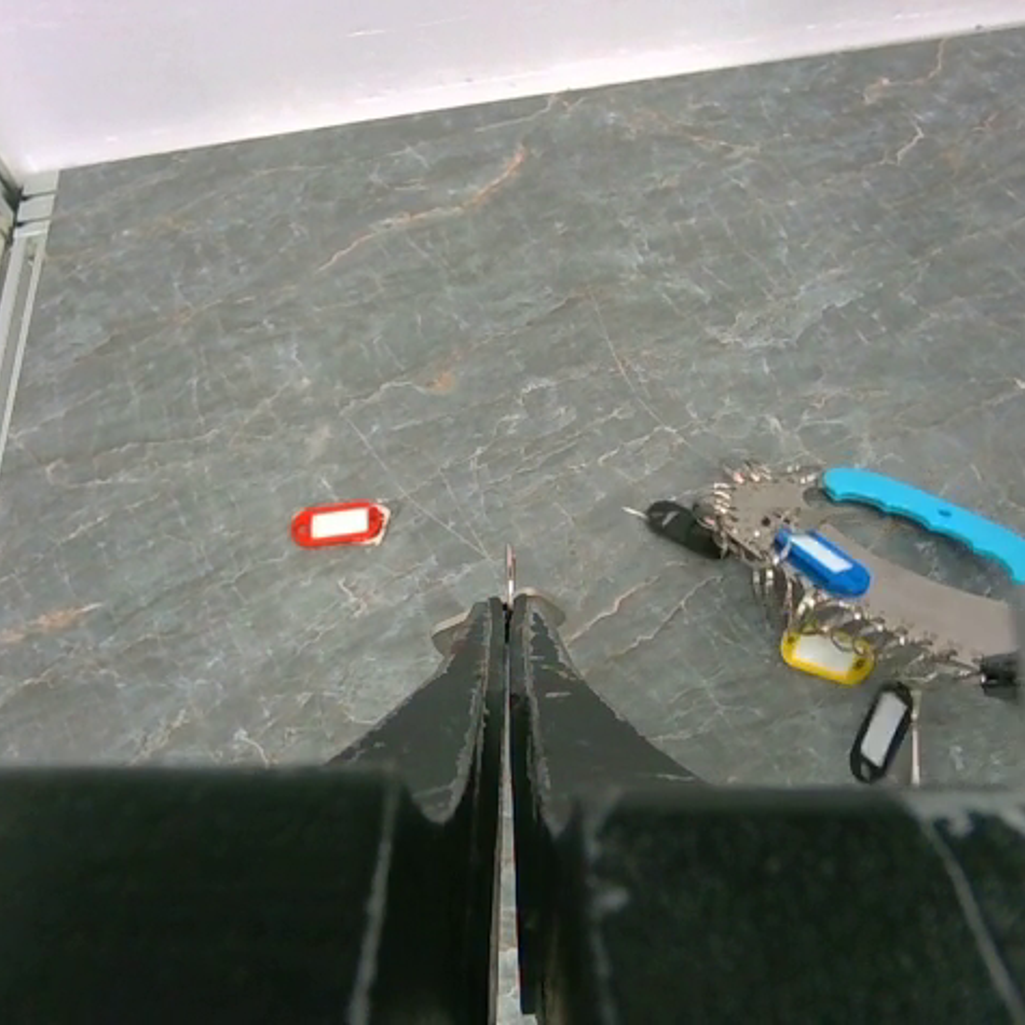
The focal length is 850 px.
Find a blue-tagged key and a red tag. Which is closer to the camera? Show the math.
Blue-tagged key: pixel (816, 555), depth ≈ 38.4 cm
Red tag: pixel (361, 518), depth ≈ 44.7 cm
Comparison: 38.4 < 44.7
Closer to the camera: blue-tagged key
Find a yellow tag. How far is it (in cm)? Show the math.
Position in the image: (812, 652)
Edge pixels: (782, 649), (871, 667)
Apparent span = √((871 − 782)² + (667 − 649)²) = 91 px
Actual span ≈ 4.1 cm
Distance from the camera = focal length × actual span ÷ apparent span = 850 × 4.1 ÷ 91 = 38.3 cm
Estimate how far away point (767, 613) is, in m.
0.411
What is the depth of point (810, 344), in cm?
49.5
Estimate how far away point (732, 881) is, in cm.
3.1
